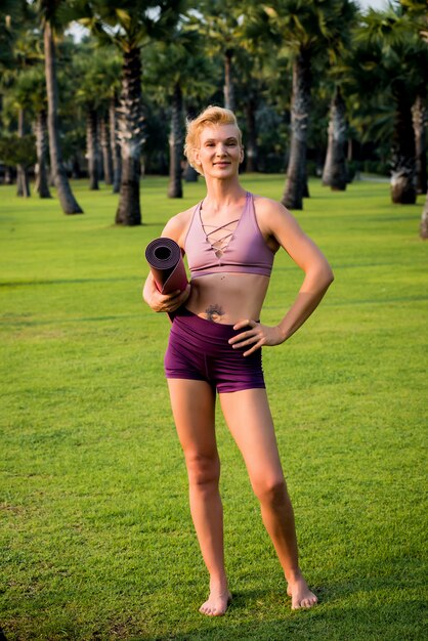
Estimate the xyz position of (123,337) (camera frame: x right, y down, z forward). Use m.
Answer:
(-1.07, 0.20, 11.34)

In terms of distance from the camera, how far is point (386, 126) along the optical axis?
40.4 m

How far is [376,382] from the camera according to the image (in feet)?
28.7

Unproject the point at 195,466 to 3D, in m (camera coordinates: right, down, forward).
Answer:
(-0.08, 0.62, 4.09)

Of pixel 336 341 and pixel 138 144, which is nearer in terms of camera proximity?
pixel 336 341

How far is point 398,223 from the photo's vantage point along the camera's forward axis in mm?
26891

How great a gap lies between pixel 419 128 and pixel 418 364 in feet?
101

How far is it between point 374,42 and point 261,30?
4003 millimetres

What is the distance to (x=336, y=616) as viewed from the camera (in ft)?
13.4

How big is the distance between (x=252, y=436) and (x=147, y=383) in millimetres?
5153

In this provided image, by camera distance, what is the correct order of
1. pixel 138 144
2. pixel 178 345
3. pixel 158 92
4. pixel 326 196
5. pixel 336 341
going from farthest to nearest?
pixel 158 92, pixel 326 196, pixel 138 144, pixel 336 341, pixel 178 345

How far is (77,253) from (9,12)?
13.0 m

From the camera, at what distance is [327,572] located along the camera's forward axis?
4.58 metres

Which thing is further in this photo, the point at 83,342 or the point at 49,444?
the point at 83,342

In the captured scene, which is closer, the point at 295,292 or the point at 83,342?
the point at 83,342

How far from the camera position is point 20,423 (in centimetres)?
760

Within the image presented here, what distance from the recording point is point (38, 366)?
9.82 m

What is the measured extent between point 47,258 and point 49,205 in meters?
24.6

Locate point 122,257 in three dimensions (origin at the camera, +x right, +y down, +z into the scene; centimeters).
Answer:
(-195, -134, 2047)

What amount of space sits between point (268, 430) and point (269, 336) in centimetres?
38

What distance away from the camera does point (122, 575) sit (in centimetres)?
463

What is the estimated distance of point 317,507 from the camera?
18.3ft

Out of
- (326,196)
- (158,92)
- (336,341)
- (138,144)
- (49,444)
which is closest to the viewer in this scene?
(49,444)
